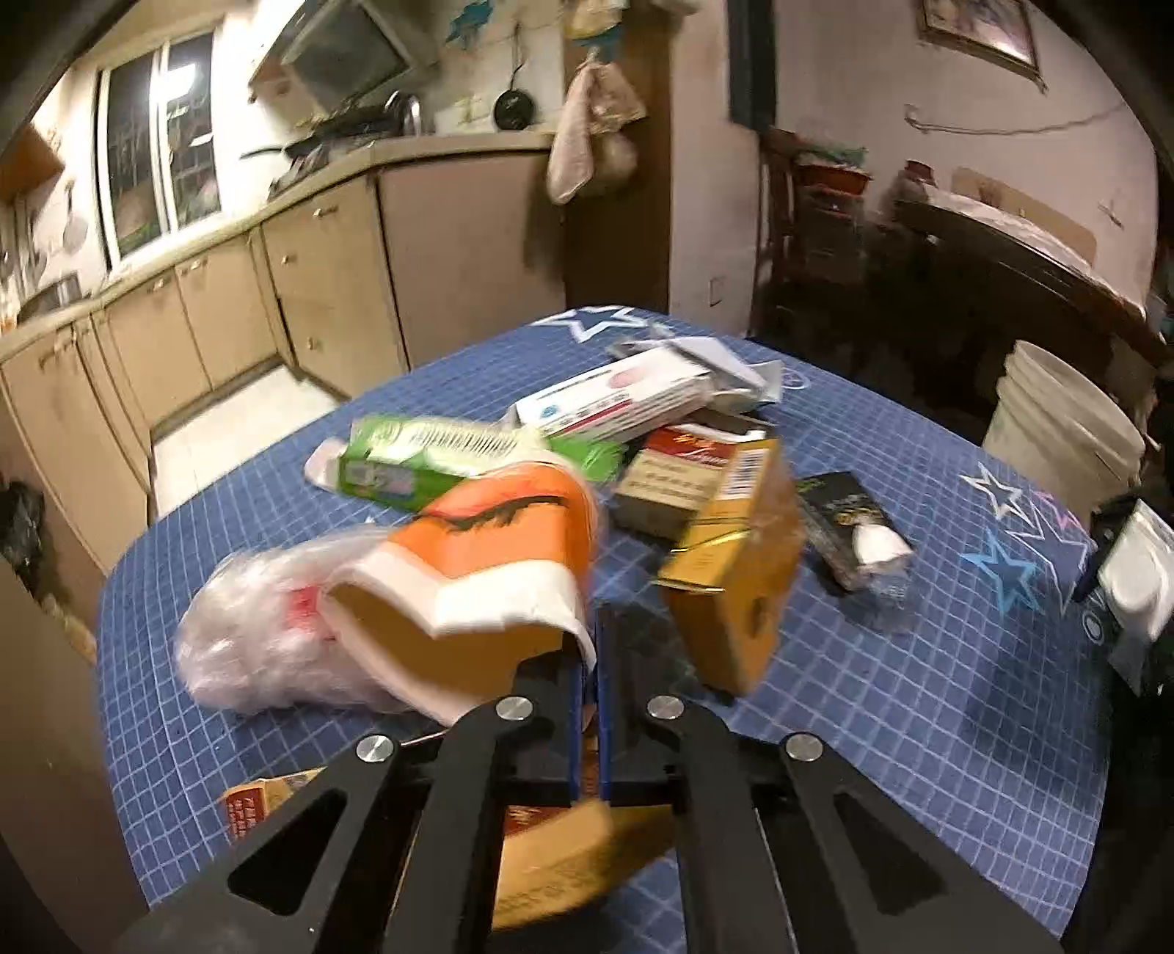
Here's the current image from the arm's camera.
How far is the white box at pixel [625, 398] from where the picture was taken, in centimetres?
approximately 24 cm
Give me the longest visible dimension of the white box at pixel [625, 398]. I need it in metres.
approximately 0.10 m
